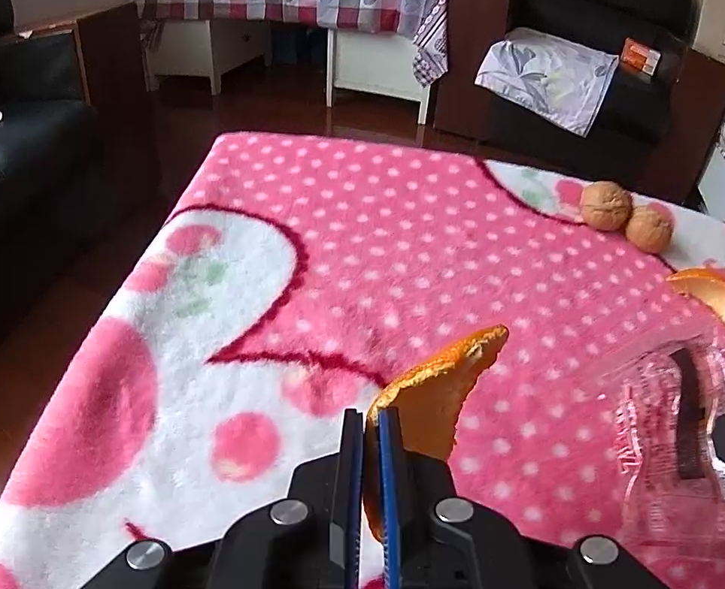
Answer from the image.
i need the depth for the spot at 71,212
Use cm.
88 cm
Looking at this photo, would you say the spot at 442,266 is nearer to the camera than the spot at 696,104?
Yes
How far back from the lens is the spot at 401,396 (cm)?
12 cm
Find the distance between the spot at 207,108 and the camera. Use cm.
166 cm
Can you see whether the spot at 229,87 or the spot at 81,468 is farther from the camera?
The spot at 229,87
